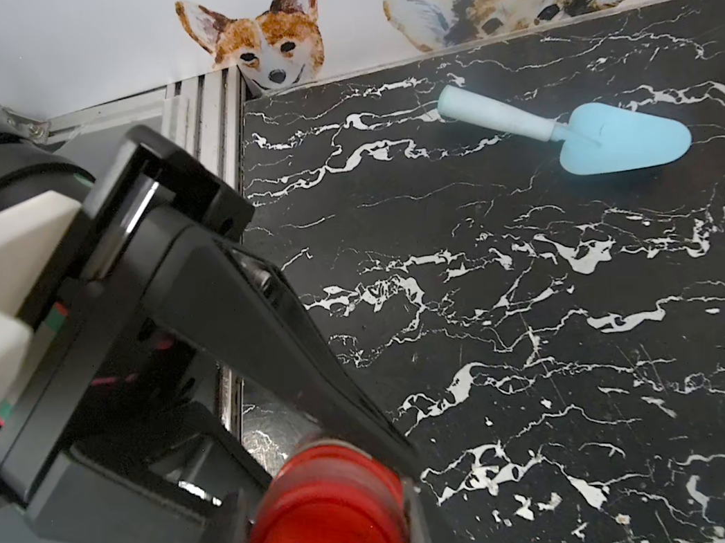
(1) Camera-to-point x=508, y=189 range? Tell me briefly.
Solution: Depth: 41.3 centimeters.
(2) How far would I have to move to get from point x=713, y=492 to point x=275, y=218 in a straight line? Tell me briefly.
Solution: Around 37.4 centimeters.
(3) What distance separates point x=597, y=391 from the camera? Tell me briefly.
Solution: About 34.2 centimeters from the camera.
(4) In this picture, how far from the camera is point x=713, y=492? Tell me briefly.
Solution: Roughly 31.1 centimeters.
